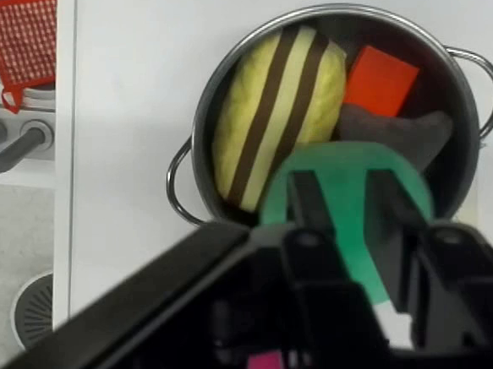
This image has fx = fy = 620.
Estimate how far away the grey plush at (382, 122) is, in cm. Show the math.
Actual size ≈ 4.7 cm
Edge pixels: (343, 106), (443, 147)
Size in pixels = √((443 - 343)² + (147 - 106)²) = 108 px
Distance from the camera = focal length · actual size / size in pixels = 620 · 4.7 / 108 = 27.0 cm
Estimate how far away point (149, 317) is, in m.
0.10
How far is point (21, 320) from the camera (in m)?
1.24
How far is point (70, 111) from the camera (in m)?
0.32
